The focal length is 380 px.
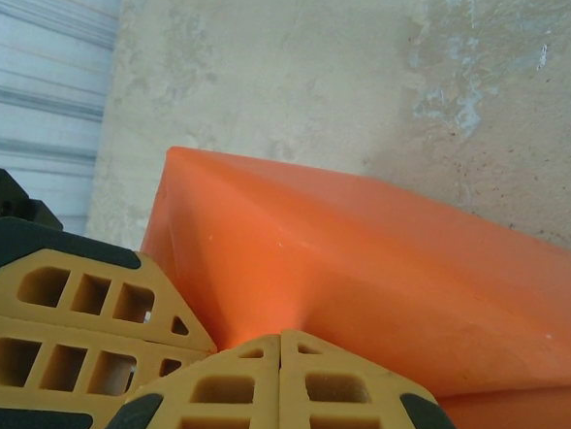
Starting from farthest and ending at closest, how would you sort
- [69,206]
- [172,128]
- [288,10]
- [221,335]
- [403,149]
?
[69,206], [172,128], [288,10], [403,149], [221,335]

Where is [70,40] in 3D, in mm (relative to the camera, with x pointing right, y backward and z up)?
(-320, -558, 259)

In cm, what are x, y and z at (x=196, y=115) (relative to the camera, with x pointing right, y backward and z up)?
(-9.6, -40.8, 10.6)

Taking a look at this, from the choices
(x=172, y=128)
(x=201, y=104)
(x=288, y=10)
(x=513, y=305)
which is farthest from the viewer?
(x=172, y=128)

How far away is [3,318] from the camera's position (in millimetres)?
92

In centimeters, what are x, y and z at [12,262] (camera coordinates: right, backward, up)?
(-7.1, -9.7, -1.2)

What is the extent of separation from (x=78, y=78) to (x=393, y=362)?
0.653 m

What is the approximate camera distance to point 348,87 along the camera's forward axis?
0.273 meters

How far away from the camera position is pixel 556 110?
0.188m

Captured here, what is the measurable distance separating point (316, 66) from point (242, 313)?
235 millimetres

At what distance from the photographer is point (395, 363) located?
8.0 cm

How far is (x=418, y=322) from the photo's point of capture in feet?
0.251

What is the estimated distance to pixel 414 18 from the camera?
0.788 ft

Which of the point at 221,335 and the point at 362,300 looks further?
the point at 221,335

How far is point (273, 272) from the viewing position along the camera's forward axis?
0.103 meters

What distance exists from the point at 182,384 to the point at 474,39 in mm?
233

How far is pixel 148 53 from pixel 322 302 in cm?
49.4

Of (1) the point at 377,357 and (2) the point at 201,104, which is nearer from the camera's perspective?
(1) the point at 377,357

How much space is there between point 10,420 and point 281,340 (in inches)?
2.58

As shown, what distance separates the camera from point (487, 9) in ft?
0.692

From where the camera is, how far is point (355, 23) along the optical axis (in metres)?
0.271

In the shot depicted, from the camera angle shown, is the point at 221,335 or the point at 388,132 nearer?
the point at 221,335

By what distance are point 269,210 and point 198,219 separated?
0.031 m
